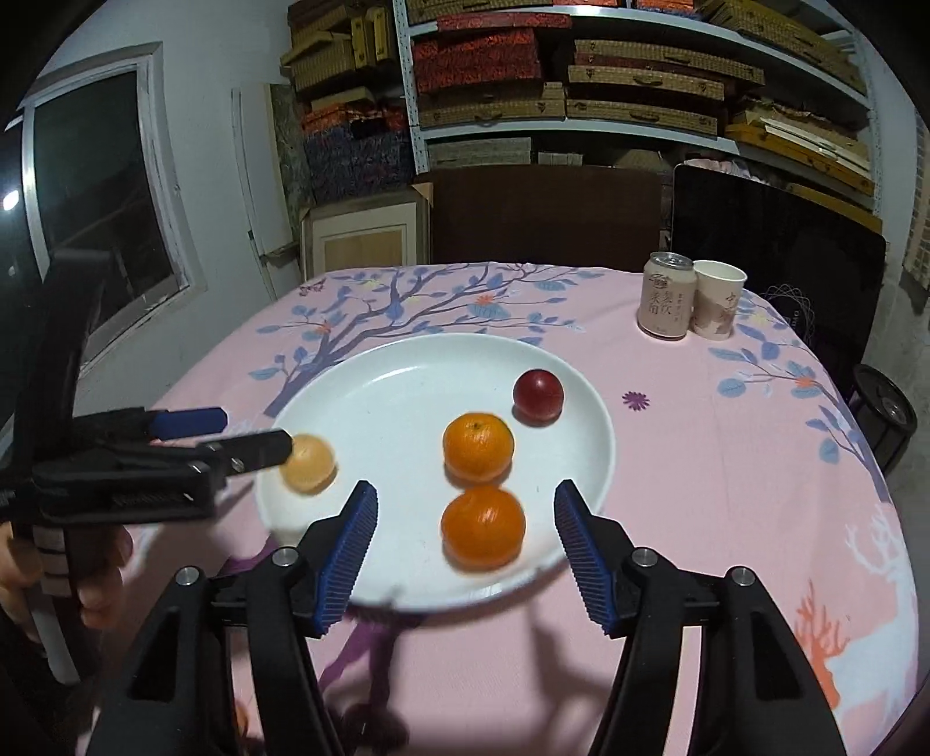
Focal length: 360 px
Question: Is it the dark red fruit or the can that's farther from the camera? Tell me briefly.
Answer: The can, by depth.

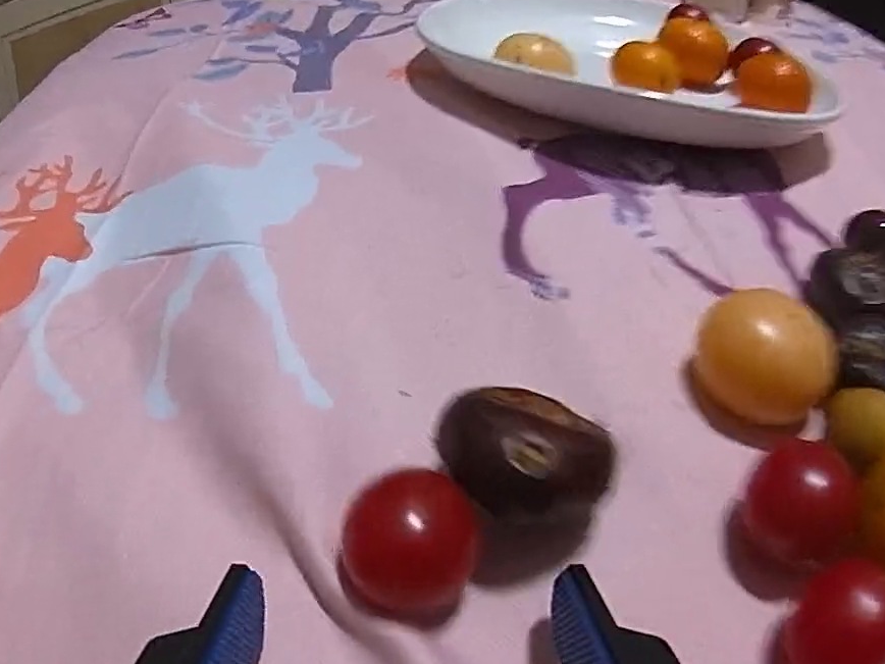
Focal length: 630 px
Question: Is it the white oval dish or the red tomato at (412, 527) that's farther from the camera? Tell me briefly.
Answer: The white oval dish, by depth.

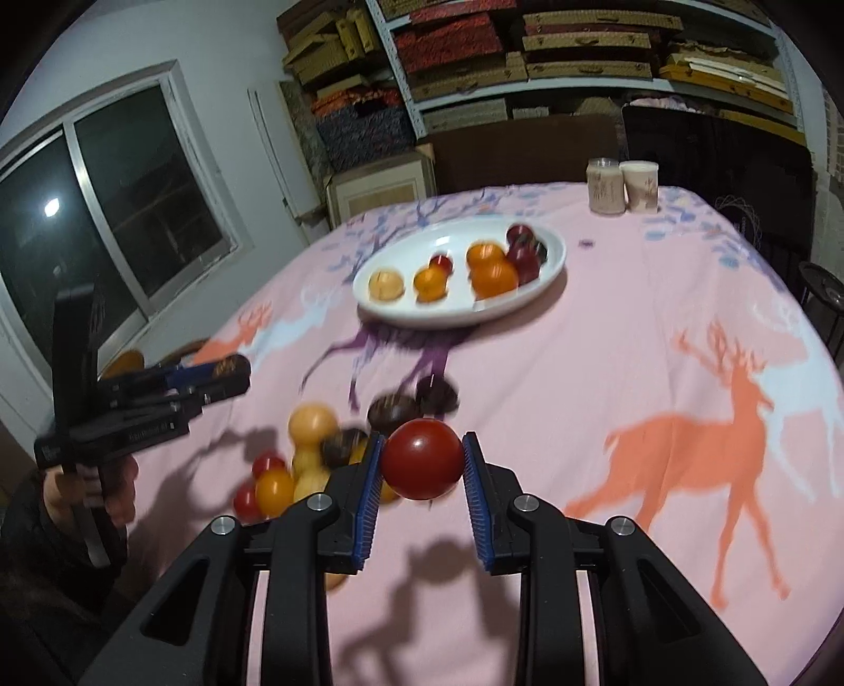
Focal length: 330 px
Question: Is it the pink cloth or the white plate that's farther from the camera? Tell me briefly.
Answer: The white plate, by depth.

